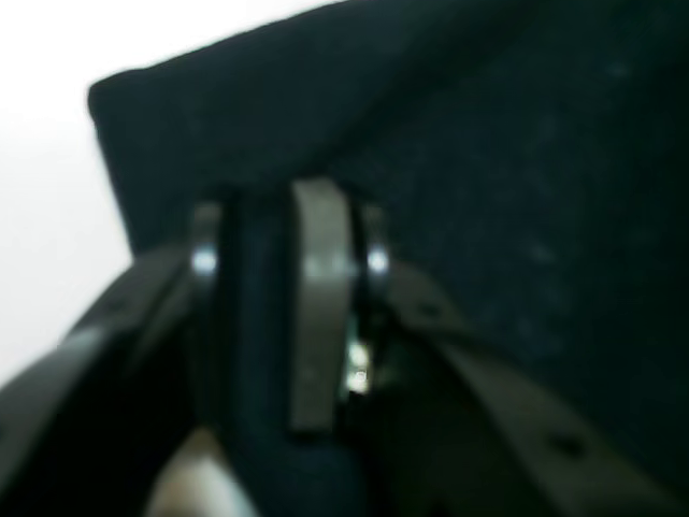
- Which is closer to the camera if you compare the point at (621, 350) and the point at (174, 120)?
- The point at (174, 120)
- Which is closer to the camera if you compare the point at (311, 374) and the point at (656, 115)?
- The point at (311, 374)
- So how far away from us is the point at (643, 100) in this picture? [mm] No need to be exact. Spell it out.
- One hundred fifty-two millimetres
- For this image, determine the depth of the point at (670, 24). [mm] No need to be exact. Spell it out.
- One hundred fifty-three millimetres
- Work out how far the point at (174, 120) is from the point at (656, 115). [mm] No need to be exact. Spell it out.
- One hundred seventeen millimetres
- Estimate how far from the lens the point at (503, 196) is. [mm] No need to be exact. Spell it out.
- One hundred forty-three millimetres
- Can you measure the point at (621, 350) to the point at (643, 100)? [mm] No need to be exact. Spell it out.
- Sixty-two millimetres
